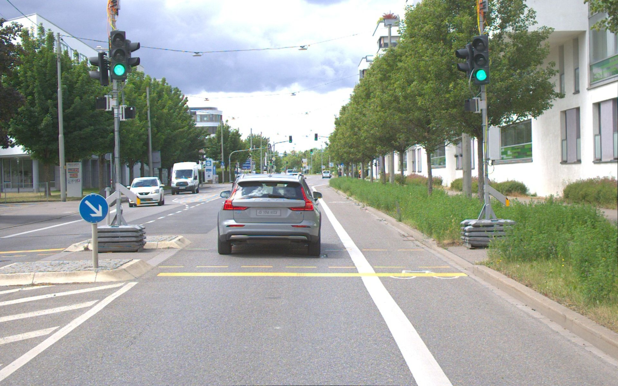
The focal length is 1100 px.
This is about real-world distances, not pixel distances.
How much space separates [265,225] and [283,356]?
949cm

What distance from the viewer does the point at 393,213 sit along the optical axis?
37.4m

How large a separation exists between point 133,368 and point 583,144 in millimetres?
40045

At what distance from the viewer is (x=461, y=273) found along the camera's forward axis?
54.7ft

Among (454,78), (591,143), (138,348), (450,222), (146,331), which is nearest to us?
(138,348)

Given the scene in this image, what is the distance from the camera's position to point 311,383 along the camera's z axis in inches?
319

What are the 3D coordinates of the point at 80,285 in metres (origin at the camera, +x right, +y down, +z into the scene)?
(-3.06, 1.29, 14.94)

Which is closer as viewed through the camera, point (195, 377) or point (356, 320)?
point (195, 377)

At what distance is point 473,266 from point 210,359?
30.2 feet

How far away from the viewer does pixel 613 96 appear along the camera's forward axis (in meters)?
41.5

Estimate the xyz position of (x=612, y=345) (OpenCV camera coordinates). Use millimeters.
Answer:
(2580, 1318, 9317)

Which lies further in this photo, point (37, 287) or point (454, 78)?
point (454, 78)

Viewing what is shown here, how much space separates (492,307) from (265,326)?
2.99 meters

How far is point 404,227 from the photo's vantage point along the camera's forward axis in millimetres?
30172

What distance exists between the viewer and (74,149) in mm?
66072

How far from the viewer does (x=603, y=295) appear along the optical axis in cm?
1127

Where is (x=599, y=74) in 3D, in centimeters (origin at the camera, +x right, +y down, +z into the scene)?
(1159, -449, 4366)

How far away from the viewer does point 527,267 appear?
15304 mm

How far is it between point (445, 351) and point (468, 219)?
12.6 m

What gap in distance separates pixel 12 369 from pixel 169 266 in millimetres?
9153

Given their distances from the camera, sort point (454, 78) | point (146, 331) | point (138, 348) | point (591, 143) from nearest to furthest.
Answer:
point (138, 348)
point (146, 331)
point (454, 78)
point (591, 143)

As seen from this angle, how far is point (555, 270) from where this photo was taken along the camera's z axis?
48.1 feet

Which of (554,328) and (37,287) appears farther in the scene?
(37,287)
